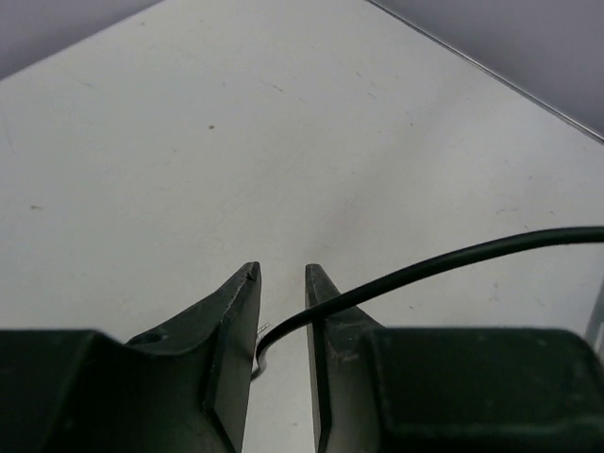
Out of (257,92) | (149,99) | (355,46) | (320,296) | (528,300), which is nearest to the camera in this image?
(320,296)

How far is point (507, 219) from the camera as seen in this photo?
1.526 feet

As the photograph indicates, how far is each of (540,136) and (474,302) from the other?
0.317m

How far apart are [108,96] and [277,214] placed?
0.843 feet

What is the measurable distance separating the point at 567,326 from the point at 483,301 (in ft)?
0.330

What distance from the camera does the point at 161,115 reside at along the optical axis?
1.473 ft

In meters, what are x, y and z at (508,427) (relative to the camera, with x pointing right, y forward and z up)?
(0.017, 0.028, -0.015)

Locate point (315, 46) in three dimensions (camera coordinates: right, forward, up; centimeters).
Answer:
(3.2, 55.9, 27.8)

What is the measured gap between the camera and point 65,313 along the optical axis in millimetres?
329

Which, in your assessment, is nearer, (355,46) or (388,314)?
(388,314)

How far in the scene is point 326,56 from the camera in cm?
55.2

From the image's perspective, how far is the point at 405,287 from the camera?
1.303 ft

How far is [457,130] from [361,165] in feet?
0.558

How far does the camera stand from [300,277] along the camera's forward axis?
383 mm

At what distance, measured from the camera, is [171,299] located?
35.0 cm

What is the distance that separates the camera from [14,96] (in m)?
0.424

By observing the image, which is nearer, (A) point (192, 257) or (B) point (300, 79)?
(A) point (192, 257)
